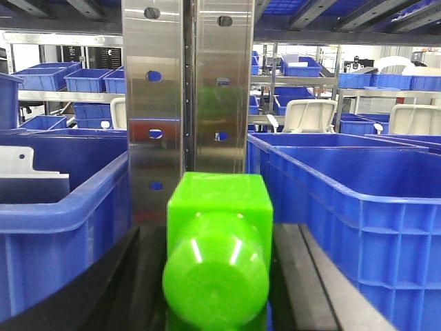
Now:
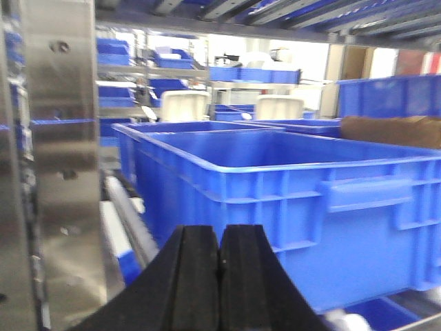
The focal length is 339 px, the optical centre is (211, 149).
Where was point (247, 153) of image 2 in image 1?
[381, 173]
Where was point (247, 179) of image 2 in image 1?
[387, 209]
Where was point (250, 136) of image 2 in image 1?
[385, 154]
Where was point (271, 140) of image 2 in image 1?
[411, 160]
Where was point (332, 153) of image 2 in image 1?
out of view
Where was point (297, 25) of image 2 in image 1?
out of view
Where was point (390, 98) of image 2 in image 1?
out of view
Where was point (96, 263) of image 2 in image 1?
hidden
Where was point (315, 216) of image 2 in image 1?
out of view
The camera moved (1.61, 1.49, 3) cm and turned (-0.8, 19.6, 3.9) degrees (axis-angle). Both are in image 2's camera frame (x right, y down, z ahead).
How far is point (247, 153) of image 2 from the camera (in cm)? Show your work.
Match in image 1: (381, 173)
Lens distortion: small
With the camera's turn undone = (381, 173) rotated by (0.8, -19.6, -3.9) degrees = (254, 159)
Shift in x = 254 - 247 = 7 px, too small to triangulate
Depth: about 78.9 cm
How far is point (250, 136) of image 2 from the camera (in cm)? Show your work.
Match in image 1: (385, 154)
Lens distortion: small
With the camera's turn undone = (385, 154) rotated by (0.8, -19.6, -3.9) degrees = (256, 142)
Shift in x = 256 - 250 = 6 px, too small to triangulate
Depth: about 78.9 cm
